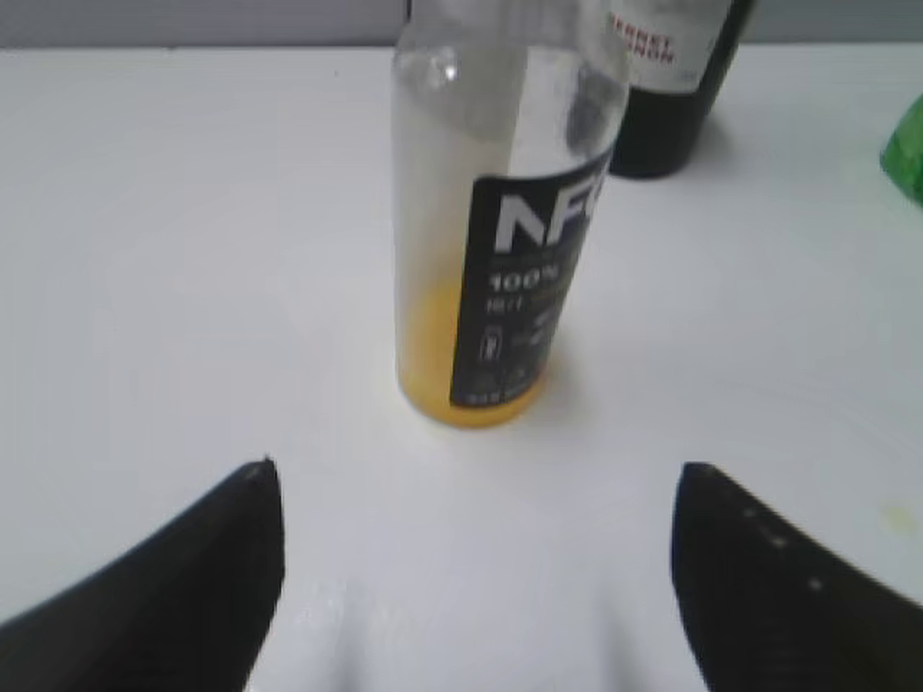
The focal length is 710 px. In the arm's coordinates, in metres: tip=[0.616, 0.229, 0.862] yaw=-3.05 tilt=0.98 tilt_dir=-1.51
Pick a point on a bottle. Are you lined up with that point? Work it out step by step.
Bottle: pixel (498, 165)
Where the gripper would land if it went straight down: (459, 629)
Offset right in the image ≈ 0.003 m
Offset up in the image ≈ 0.069 m
Image right, in the arm's axes = (cos(yaw), sin(yaw)) = (cos(-3.05), sin(-3.05)) = (-0.996, -0.091)
Image up, in the arm's axes = (-sin(yaw), cos(yaw)) = (0.091, -0.996)
Move = offset right × image right + offset up × image up = 0.003 × (-0.996, -0.091) + 0.069 × (0.091, -0.996) = (0.003, -0.069) m
Goal = tip + move = (0.616, 0.229) + (0.003, -0.069) = (0.619, 0.160) m
Distance to move = √(0.003² + (-0.069)²) = 0.069 m
Lined up (within 0.02 m)? 0.069 ≥ 0.02, so no
